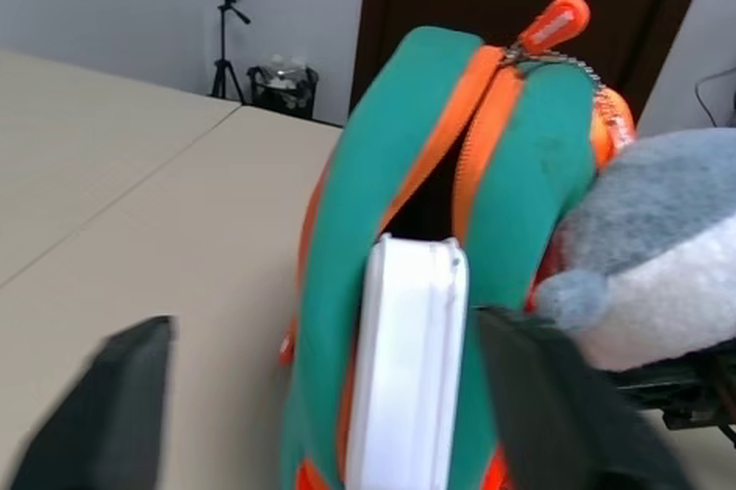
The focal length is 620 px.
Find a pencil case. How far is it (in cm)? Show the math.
Location: (407, 376)
Opposite edges: (355, 371), (458, 382)
Span in the image = sqrt((458 - 355)**2 + (382 - 371)**2) = 104 px
Physical span ~ 3.0 cm
Distance from the camera = focal length * physical span / span in the image = 620 * 3.0 / 104 = 17.9 cm
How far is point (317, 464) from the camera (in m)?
0.231
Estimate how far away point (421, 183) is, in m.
0.228
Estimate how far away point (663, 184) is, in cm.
18.9
